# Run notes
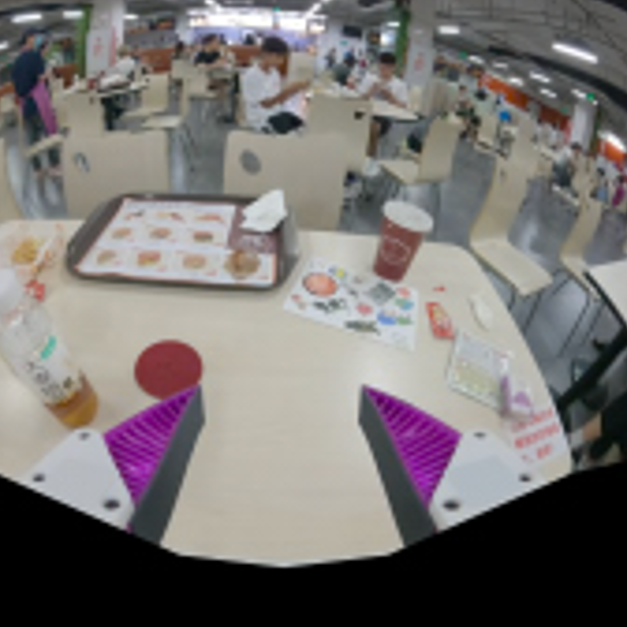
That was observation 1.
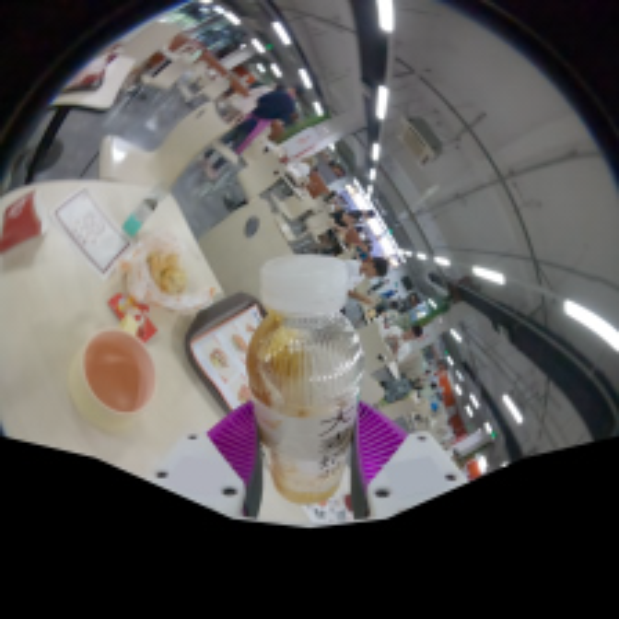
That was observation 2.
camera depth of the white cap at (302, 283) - 8.5 centimeters
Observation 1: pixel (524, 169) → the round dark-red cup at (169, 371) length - 172.0 centimeters
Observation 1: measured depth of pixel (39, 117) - 162.4 centimeters
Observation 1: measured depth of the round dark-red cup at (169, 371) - 38.2 centimeters
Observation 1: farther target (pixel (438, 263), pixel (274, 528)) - pixel (438, 263)
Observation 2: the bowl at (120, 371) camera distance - 21.2 centimeters
